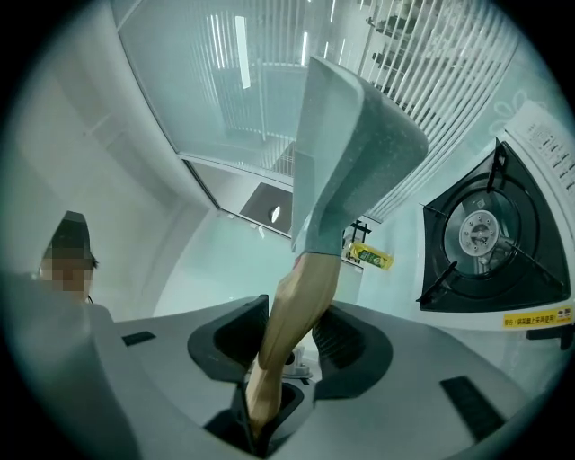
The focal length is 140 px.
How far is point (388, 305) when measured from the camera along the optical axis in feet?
1.062

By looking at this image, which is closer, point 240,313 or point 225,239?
point 240,313

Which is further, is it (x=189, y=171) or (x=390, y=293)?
(x=189, y=171)

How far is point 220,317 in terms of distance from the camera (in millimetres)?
64

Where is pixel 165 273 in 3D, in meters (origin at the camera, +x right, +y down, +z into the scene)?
(-1.853, 0.631, 1.586)

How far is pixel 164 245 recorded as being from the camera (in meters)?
1.721

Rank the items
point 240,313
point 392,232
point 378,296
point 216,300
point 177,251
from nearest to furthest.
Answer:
point 240,313
point 378,296
point 392,232
point 216,300
point 177,251

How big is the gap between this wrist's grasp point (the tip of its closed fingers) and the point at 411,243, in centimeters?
42.9

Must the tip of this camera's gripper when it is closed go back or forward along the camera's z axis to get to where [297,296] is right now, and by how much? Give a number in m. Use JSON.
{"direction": "back", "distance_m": 0.031}

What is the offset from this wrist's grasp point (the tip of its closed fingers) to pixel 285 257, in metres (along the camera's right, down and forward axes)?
(-0.032, 0.247, 1.461)

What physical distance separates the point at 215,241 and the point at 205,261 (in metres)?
0.291

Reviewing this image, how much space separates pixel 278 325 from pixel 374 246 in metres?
0.660

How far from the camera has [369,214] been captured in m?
0.686

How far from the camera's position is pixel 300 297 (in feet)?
0.250

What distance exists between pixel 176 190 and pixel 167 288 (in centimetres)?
156.6

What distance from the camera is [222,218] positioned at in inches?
67.54

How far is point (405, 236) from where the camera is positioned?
1.197ft

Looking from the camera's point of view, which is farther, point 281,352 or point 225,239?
point 225,239

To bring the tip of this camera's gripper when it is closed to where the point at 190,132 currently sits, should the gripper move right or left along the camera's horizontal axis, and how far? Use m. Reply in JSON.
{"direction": "left", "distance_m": 0.652}

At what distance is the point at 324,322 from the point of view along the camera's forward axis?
0.083 m

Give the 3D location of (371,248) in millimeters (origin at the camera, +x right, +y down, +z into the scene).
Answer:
(258, 52, 383)

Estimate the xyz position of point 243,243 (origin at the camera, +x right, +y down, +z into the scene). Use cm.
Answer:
(-55.8, 13.8, 161.1)

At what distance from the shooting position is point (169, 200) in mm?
1797

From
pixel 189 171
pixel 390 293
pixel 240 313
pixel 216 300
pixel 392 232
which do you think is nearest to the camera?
pixel 240 313

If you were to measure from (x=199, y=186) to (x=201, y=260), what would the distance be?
91.6cm

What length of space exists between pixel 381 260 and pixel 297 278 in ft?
1.387

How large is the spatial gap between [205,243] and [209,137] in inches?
52.33
